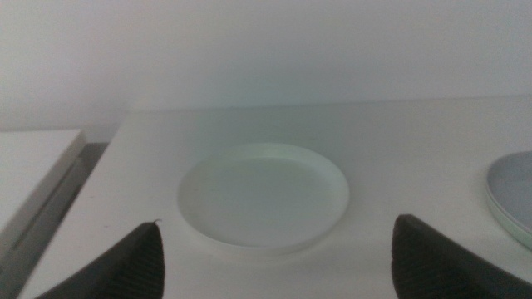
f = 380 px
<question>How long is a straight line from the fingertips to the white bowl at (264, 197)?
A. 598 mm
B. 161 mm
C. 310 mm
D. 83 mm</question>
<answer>C. 310 mm</answer>
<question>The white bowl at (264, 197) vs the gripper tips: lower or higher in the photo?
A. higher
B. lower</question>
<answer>A. higher</answer>
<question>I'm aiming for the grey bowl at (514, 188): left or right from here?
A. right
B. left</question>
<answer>A. right</answer>
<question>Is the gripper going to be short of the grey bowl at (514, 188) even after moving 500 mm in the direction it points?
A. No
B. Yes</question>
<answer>A. No</answer>
